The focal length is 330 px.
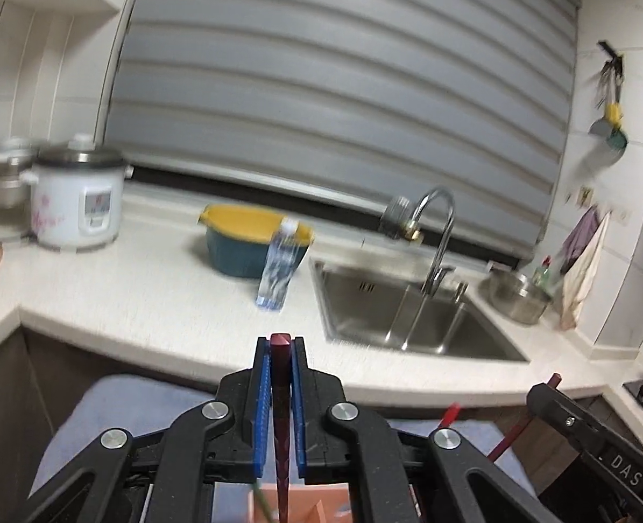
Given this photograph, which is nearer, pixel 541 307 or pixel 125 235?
pixel 125 235

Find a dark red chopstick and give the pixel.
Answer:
(281, 427)

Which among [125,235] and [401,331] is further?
[401,331]

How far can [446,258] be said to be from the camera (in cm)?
117.1

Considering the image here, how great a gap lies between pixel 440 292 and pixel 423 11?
94.6 cm

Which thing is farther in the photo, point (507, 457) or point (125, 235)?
point (125, 235)

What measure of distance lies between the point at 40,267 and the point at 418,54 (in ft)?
3.904

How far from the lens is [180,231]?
0.898m

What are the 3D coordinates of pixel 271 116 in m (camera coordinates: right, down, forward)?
(-0.138, -0.431, 0.907)

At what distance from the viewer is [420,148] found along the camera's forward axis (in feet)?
3.283

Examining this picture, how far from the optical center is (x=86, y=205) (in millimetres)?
559

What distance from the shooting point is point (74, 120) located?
0.766 metres

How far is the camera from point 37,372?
0.442 m

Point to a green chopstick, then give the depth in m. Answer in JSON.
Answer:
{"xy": [265, 506], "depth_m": 0.203}

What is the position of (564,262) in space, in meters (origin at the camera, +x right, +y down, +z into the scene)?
(0.923, 0.003, 1.002)

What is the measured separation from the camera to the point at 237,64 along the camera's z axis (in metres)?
0.831

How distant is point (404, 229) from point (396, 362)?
0.321 metres

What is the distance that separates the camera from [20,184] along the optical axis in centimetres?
53.2

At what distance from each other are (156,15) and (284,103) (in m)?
0.521
